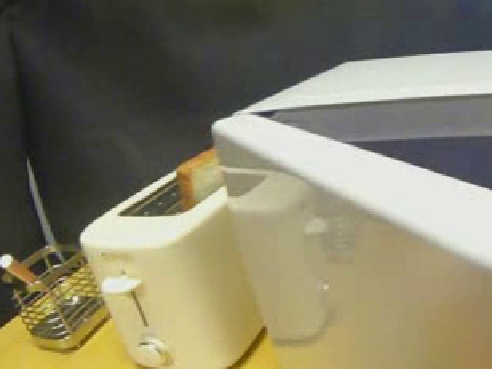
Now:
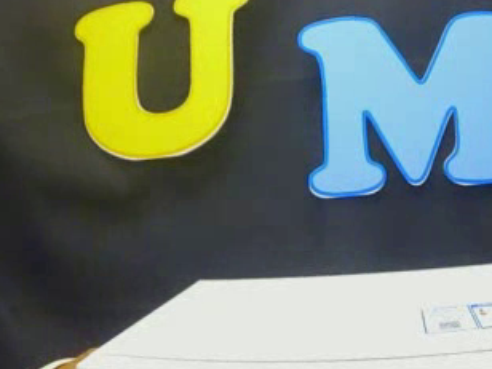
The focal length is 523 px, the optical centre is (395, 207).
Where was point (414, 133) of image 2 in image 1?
out of view
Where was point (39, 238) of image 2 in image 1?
[162, 61]
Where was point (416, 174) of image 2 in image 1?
out of view
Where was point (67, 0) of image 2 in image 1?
out of view
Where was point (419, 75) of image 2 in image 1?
out of view
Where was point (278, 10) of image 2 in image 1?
out of view
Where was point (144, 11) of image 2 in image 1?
out of view
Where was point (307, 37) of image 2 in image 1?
out of view
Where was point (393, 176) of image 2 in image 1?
out of view
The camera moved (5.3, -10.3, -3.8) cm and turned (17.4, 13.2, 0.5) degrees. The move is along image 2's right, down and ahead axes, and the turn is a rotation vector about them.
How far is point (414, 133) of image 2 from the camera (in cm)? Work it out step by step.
Same point in image 1: out of view, so can't triangulate
Depth ~ 75.8 cm
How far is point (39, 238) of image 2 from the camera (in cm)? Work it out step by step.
Same point in image 1: (162, 61)
Lens distortion: too large to triangulate
Depth ~ 73.0 cm
